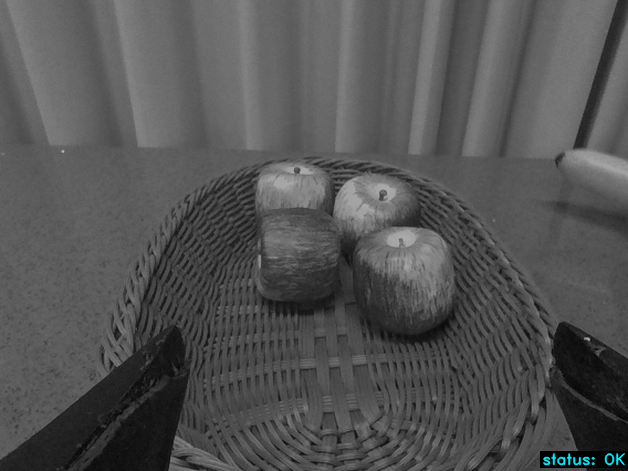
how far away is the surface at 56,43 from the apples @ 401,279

599 mm

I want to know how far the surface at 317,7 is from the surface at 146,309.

500 mm

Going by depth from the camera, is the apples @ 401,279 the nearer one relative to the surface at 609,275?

yes

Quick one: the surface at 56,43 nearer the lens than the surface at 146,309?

no

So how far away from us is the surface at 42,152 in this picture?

660 mm

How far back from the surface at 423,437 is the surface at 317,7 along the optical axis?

364 mm

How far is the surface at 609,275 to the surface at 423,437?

267 mm

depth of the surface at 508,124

655 mm

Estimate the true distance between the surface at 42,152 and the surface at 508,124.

697 mm

